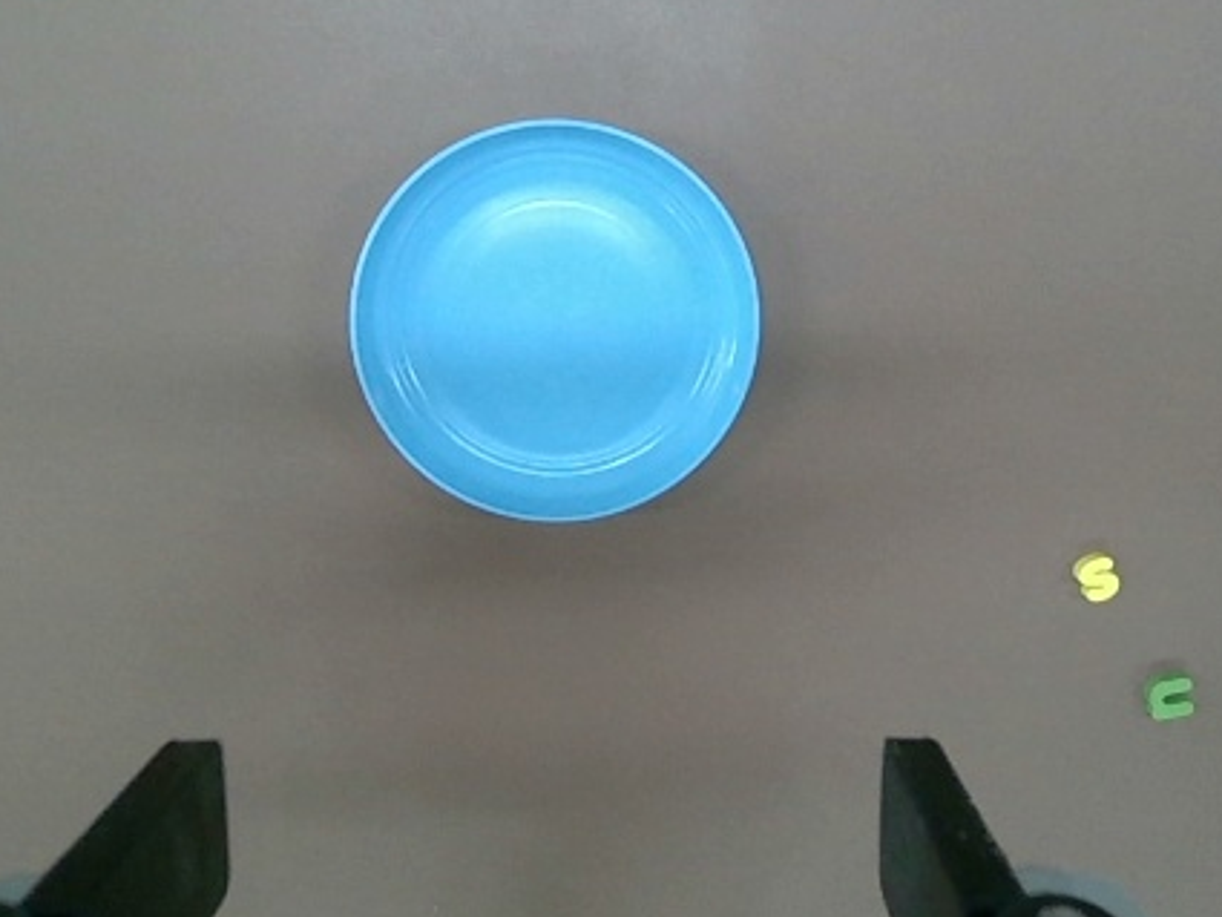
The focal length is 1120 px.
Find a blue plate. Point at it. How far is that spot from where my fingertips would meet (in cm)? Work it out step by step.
Where the fingertips would meet: pixel (557, 764), depth ≈ 16.4 cm
Blue plate: pixel (559, 320), depth ≈ 56.1 cm
Ahead = object depth - fingertip depth = 56.1 - 16.4 = 39.7 cm
Right of the fingertips ≈ -2.4 cm
Down from the fingertips ≈ -7.4 cm
Straight-line distance = sqrt(ahead^2 + right^2 + down^2) = sqrt(39.7^2 + (-2.4)^2 + (-7.4)^2) = 40.5 cm
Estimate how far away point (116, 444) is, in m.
0.57
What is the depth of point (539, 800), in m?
0.61
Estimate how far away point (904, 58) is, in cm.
54.9
